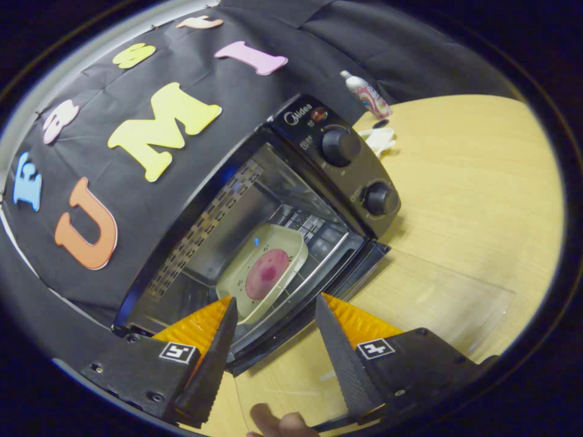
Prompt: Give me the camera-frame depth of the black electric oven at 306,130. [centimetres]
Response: 14.0 centimetres

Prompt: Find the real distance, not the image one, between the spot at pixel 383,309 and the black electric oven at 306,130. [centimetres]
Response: 19.6 centimetres

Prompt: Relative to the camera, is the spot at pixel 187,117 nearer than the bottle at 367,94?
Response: No

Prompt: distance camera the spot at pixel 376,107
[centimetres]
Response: 41.0 centimetres

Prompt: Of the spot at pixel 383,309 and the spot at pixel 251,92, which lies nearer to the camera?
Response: The spot at pixel 383,309

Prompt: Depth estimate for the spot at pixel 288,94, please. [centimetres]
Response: 57.0 centimetres

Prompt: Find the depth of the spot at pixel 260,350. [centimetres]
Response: 18.0 centimetres

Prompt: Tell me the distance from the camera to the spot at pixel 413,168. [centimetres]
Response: 25.8 centimetres

